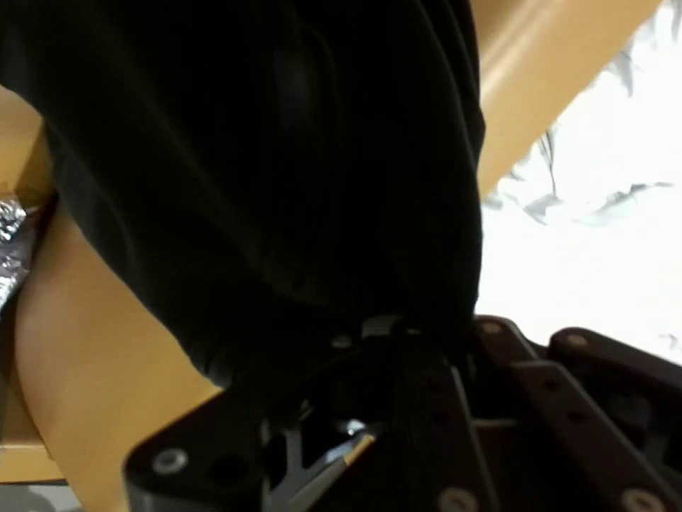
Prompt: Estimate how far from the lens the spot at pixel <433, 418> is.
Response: roughly 8.9cm

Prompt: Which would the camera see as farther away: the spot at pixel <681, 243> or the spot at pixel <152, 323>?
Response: the spot at pixel <681, 243>

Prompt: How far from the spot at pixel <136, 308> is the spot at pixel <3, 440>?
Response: roughly 33.2cm

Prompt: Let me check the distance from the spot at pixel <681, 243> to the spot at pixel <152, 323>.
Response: roughly 110.2cm

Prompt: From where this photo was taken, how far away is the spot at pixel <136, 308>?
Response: roughly 63.1cm

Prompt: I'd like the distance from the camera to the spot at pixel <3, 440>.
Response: roughly 74.4cm

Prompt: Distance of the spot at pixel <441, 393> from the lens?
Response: roughly 9.5cm

